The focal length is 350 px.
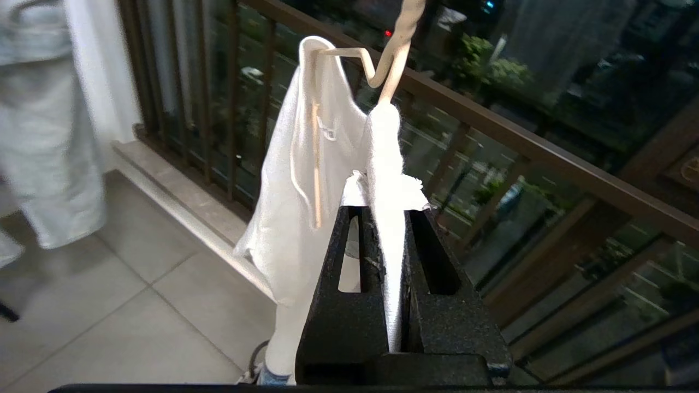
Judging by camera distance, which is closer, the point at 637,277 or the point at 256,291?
the point at 637,277

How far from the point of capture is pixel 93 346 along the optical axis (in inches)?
47.03

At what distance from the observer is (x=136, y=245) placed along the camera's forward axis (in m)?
1.461

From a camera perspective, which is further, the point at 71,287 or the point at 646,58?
the point at 71,287

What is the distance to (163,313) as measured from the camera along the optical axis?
130.7 cm

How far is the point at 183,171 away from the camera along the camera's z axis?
1.426 m

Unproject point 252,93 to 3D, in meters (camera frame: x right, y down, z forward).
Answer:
(-0.277, -0.296, 0.998)

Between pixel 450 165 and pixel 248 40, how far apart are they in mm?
604

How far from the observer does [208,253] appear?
1.483 m

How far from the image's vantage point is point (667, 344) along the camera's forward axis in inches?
25.90

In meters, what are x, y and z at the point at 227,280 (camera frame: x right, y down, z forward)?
(-0.497, 0.338, 1.425)

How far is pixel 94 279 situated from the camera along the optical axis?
1342 mm

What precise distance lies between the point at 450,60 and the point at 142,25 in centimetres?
109.8

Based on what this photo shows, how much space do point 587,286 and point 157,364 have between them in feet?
4.262

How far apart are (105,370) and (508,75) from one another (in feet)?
4.725

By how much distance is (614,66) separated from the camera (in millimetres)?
491

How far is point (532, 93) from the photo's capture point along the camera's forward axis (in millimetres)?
566

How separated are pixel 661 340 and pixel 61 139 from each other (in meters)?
1.350

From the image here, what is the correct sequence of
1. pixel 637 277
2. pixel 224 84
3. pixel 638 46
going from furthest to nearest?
pixel 224 84 → pixel 637 277 → pixel 638 46

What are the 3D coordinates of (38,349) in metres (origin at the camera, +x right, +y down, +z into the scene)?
(-1.034, 0.506, 1.162)

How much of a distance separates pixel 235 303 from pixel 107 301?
458 millimetres

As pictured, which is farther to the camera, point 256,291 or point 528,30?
point 256,291

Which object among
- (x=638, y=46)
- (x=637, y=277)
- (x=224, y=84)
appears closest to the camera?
(x=638, y=46)
